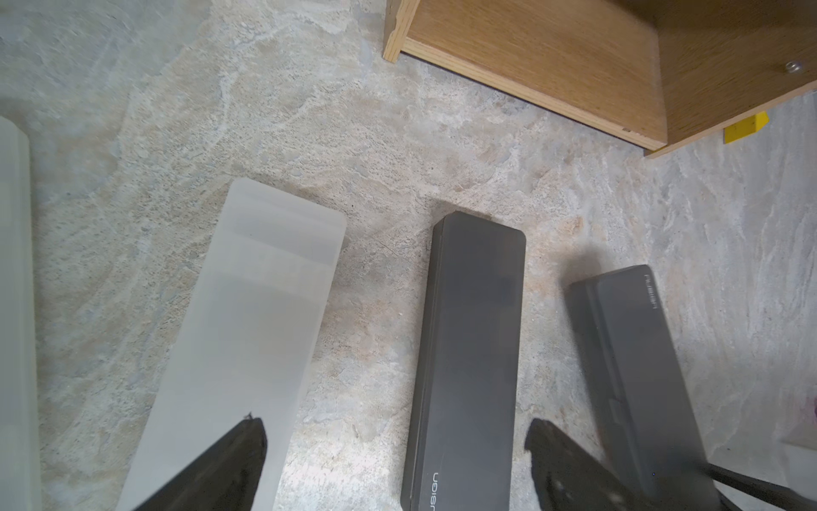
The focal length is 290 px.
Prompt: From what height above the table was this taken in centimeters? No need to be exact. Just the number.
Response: 19

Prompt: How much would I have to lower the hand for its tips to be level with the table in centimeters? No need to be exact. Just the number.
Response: 10

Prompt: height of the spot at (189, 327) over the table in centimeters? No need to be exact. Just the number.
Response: 2

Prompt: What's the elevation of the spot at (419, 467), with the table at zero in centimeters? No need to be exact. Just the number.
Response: 2

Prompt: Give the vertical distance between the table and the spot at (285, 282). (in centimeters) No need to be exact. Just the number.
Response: 2

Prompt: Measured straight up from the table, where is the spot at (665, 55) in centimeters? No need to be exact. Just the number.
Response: 3

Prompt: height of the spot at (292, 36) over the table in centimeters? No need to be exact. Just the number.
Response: 0

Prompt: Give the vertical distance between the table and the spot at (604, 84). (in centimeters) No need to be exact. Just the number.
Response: 2

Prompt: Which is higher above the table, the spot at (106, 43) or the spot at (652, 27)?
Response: spot at (652, 27)

